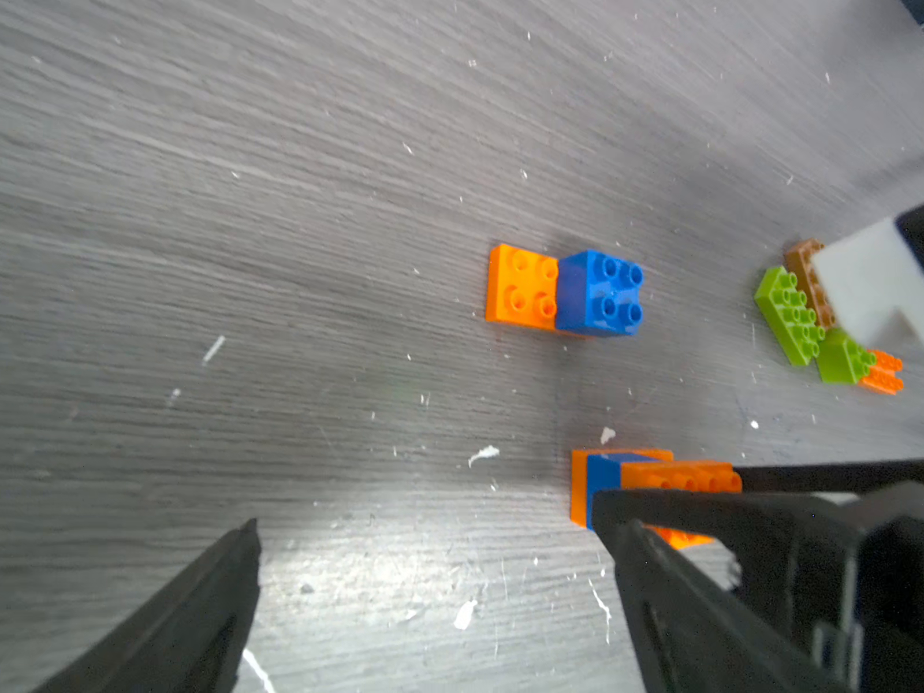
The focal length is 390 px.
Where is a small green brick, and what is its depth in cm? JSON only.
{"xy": [781, 301], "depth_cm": 26.5}
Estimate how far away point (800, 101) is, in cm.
33.2
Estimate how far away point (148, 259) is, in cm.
12.5
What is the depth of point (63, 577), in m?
0.11
